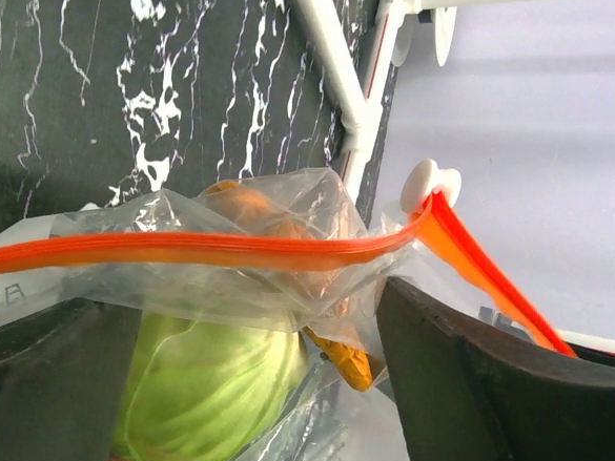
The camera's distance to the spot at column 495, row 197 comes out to 70.6 centimeters.
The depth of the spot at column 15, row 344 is 8.1 centimeters.
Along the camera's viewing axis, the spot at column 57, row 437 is 8.4 centimeters out.
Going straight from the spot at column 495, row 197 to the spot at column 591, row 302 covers 18.8 centimeters.
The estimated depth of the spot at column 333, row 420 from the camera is 68.7 centimeters.
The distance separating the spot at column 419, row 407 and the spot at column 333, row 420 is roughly 62.6 centimeters.
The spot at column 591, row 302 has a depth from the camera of 64.9 centimeters.
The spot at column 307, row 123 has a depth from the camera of 42.3 centimeters.
